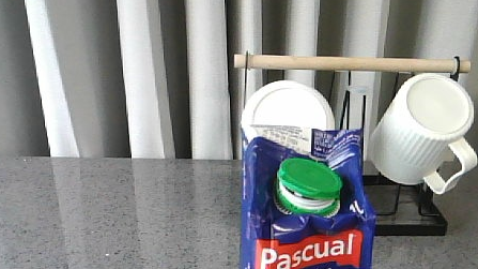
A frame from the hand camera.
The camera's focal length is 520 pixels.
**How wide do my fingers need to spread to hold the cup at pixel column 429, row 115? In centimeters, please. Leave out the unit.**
9.8

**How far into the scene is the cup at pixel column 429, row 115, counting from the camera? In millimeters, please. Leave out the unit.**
492

